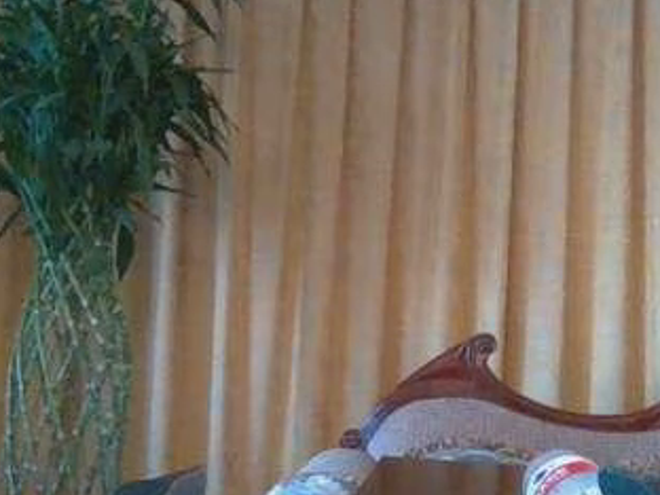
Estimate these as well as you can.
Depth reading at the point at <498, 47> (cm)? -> 260
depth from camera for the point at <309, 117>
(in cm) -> 269
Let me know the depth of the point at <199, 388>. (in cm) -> 269
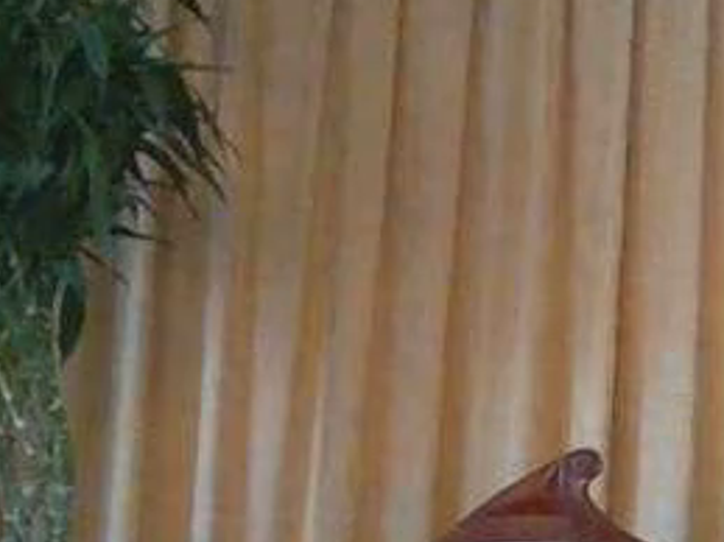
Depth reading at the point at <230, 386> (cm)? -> 252
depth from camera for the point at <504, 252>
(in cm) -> 244
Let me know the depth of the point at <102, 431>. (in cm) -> 255
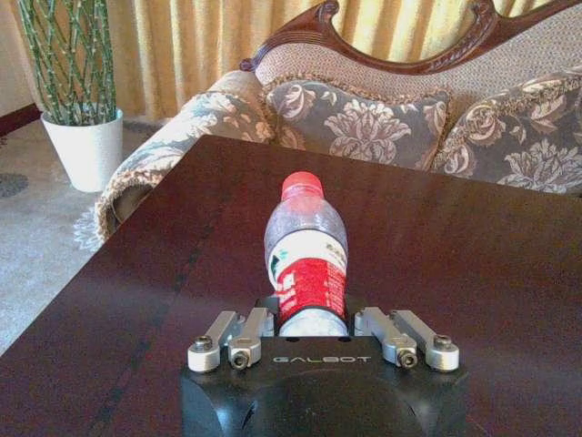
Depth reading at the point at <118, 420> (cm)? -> 19
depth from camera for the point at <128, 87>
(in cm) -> 217
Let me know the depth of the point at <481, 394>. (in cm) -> 22
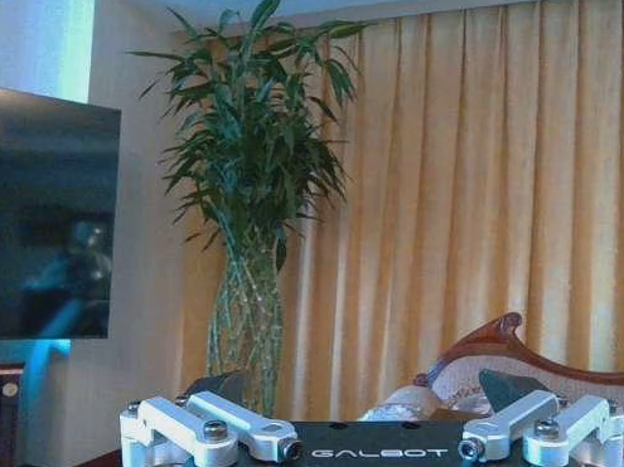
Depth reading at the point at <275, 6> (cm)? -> 190
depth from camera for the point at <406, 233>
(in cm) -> 245
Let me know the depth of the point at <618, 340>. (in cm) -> 206
